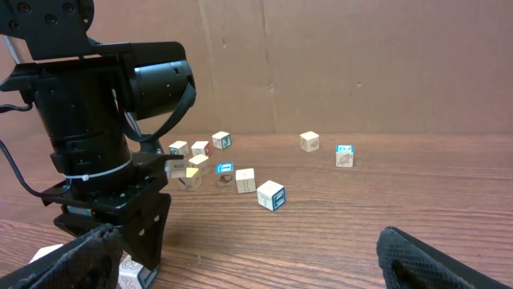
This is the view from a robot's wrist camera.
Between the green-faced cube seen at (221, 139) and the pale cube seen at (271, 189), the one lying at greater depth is the green-faced cube.
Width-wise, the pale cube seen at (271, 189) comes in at 4.6 centimeters.
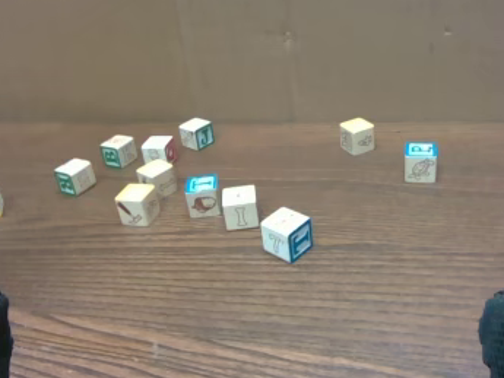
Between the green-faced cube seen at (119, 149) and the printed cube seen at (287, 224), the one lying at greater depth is the green-faced cube.
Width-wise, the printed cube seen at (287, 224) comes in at 4.1 centimeters.
